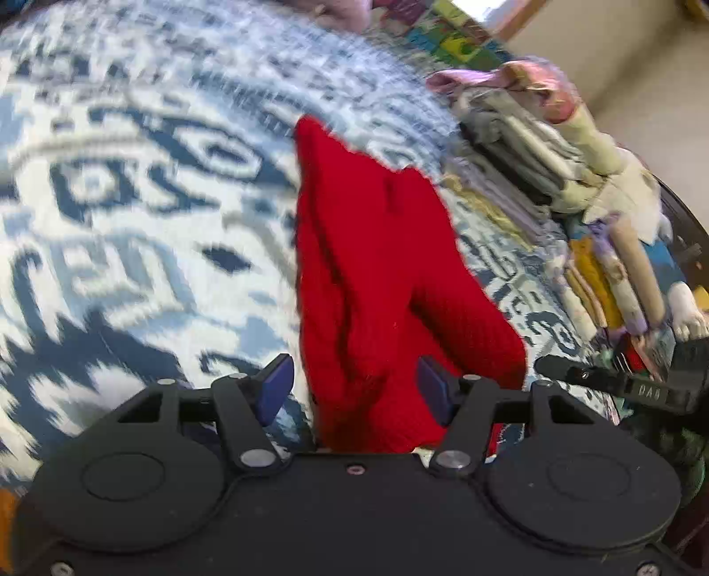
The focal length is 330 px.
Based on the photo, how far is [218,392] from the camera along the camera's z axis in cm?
8.5

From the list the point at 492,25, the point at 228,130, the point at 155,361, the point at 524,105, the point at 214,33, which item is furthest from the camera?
the point at 492,25

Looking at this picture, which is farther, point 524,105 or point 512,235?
point 524,105

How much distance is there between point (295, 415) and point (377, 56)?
3.857 feet

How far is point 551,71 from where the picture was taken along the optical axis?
69.8cm

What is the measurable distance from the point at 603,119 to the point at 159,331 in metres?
2.26

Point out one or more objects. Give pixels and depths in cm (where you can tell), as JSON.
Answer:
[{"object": "bedspread", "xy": [132, 213], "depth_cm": 19.0}, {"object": "red garment", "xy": [381, 284]}]

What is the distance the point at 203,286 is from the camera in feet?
0.66

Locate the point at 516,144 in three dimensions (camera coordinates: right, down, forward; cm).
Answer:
(27.7, -24.4, 48.9)

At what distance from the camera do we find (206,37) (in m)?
0.41

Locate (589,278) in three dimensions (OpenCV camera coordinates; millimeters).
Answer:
(467, -14, 546)

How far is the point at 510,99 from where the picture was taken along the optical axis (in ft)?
1.53

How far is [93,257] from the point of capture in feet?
0.52

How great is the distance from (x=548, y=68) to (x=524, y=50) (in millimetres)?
932

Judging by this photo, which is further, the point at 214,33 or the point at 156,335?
the point at 214,33

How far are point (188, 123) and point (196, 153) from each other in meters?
0.05

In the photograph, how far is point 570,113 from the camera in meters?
0.68

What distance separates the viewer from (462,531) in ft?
0.13
